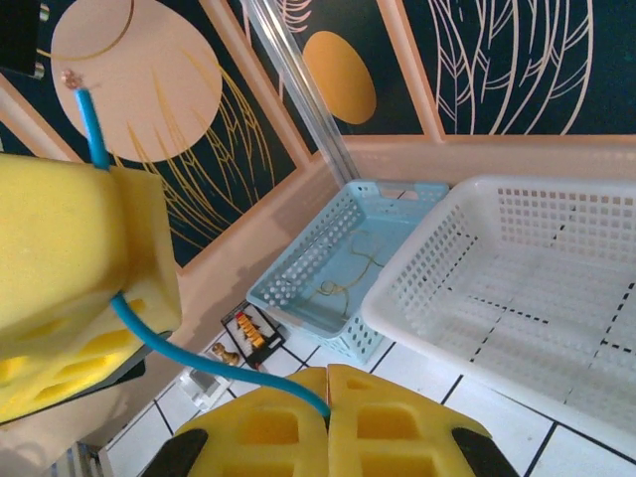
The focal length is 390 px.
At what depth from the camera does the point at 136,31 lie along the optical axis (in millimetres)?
600

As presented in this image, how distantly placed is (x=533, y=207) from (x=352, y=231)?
1.068 ft

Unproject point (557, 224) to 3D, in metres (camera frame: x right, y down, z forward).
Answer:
(0.290, -0.022, 0.470)

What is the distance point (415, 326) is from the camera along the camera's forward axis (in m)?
0.487

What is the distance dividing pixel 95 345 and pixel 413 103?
64.2cm

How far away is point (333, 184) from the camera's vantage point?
888mm

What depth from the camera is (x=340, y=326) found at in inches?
22.93

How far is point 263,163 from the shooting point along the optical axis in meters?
0.779

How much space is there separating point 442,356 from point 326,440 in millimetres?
318

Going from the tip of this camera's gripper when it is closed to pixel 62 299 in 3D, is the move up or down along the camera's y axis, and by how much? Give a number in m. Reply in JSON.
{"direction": "up", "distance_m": 0.028}

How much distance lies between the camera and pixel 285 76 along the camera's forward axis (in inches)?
29.57

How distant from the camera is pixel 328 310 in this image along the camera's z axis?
61.6cm

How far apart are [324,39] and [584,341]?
0.584m

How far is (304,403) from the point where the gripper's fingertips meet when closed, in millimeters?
23

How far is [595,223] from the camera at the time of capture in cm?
43.6

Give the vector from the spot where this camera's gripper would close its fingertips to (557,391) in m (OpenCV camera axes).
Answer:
(0.234, 0.111, 0.289)

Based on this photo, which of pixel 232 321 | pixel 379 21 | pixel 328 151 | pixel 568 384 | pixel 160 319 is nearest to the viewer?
pixel 160 319

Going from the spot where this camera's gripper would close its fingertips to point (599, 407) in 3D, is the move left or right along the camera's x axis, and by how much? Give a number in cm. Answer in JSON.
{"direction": "right", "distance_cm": 25.6}

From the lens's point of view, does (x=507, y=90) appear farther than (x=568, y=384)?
Yes

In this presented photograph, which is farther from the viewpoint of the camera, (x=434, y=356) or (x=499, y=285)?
(x=499, y=285)

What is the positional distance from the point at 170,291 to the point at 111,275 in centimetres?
1.5

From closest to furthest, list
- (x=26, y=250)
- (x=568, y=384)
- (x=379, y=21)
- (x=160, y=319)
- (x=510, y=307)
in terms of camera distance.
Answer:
(x=26, y=250) → (x=160, y=319) → (x=568, y=384) → (x=510, y=307) → (x=379, y=21)

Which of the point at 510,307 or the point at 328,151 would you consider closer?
the point at 510,307

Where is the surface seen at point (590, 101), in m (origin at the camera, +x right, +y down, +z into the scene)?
(0.310, -0.160, 0.441)

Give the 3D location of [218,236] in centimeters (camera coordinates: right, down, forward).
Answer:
(-19.1, -1.3, 75.4)

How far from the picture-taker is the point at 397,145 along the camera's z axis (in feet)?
2.374

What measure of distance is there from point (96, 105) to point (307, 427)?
0.667 meters
